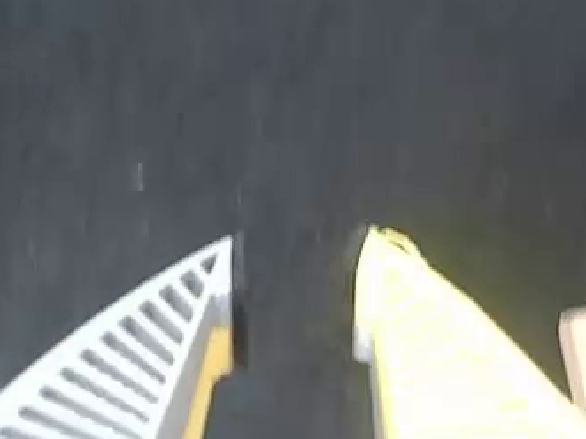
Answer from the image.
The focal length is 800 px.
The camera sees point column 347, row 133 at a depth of 22.8 cm.
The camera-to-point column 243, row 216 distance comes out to 22.3 cm.
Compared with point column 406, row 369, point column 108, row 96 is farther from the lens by 12.2 cm.
